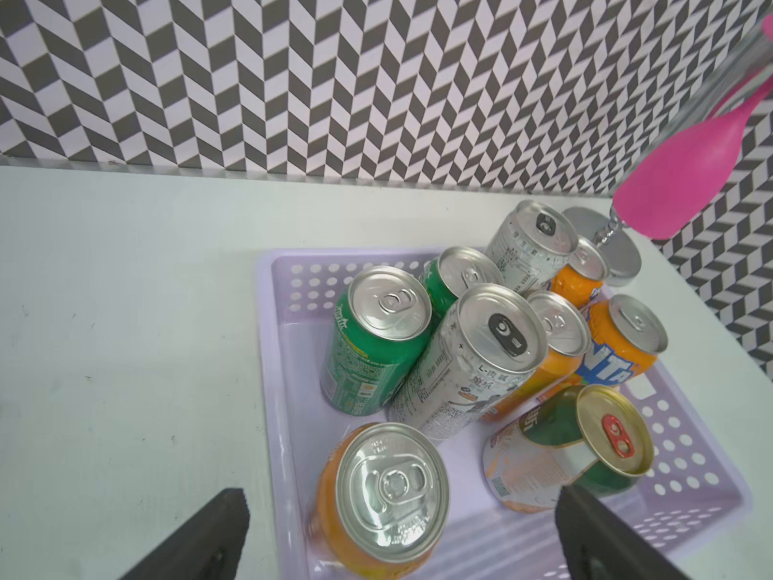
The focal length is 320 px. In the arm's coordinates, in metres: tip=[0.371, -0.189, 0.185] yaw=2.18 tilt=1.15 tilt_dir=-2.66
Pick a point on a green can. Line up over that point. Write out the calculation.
Green can: at (379, 341)
Where the gripper would land: (348, 525)
Gap right in the image ≈ 0.011 m
Gap up in the image ≈ 0.087 m
Image right, in the arm's axes = (cos(yaw), sin(yaw)) = (cos(2.18), sin(2.18)) = (-0.572, 0.820)
Image up, in the arm's axes = (-sin(yaw), cos(yaw)) = (-0.820, -0.572)
Move = gap right × image right + gap up × image up = 0.011 × (-0.572, 0.820) + 0.087 × (-0.820, -0.572) = (-0.078, -0.041) m
Target = tip + move = (0.371, -0.189) + (-0.078, -0.041) = (0.293, -0.230) m
Distance to move = √((-0.078)² + (-0.041)²) = 0.088 m
Lined up already (within 0.02 m)? 0.088 ≥ 0.02, so no
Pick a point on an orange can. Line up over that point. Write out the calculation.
Orange can: at (382, 488)
Where the gripper would land: (348, 525)
Gap right in the image ≈ 0.014 m
Gap up in the image ≈ 0.013 m
Image right, in the arm's axes = (cos(yaw), sin(yaw)) = (cos(2.18), sin(2.18)) = (-0.572, 0.820)
Image up, in the arm's axes = (-sin(yaw), cos(yaw)) = (-0.820, -0.572)
Move = gap right × image right + gap up × image up = 0.014 × (-0.572, 0.820) + 0.013 × (-0.820, -0.572) = (-0.019, 0.004) m
Target = tip + move = (0.371, -0.189) + (-0.019, 0.004) = (0.352, -0.185) m
Distance to move = √((-0.019)² + 0.004²) = 0.019 m
Lined up already (within 0.02 m)? 0.019 < 0.02, so yes
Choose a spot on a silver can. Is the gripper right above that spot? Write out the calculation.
Silver can: at (485, 351)
Where the gripper would land: (348, 525)
Gap right in the image ≈ 0.064 m
Gap up in the image ≈ 0.074 m
Image right, in the arm's axes = (cos(yaw), sin(yaw)) = (cos(2.18), sin(2.18)) = (-0.572, 0.820)
Image up, in the arm's axes = (-sin(yaw), cos(yaw)) = (-0.820, -0.572)
Move = gap right × image right + gap up × image up = 0.064 × (-0.572, 0.820) + 0.074 × (-0.820, -0.572) = (-0.097, 0.010) m
Target = tip + move = (0.371, -0.189) + (-0.097, 0.010) = (0.274, -0.179) m
Distance to move = √((-0.097)² + 0.010²) = 0.098 m
Lined up (within 0.02 m)? 0.098 ≥ 0.02, so no
